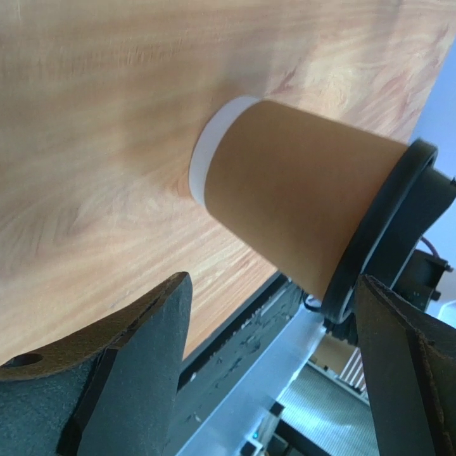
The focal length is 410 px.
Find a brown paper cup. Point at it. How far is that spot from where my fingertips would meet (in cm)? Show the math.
Where the fingertips would meet: at (272, 284), depth ≈ 14.9 cm
Brown paper cup: at (290, 170), depth ≈ 17.1 cm
Ahead = object depth - fingertip depth = 17.1 - 14.9 = 2.2 cm
Right of the fingertips ≈ 0.7 cm
Down from the fingertips ≈ -4.5 cm
Distance = sqrt(ahead^2 + right^2 + down^2) = sqrt(2.2^2 + 0.7^2 + (-4.5)^2) = 5.1 cm
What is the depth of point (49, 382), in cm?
5.5
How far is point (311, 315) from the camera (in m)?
0.711
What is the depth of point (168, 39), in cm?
14.1
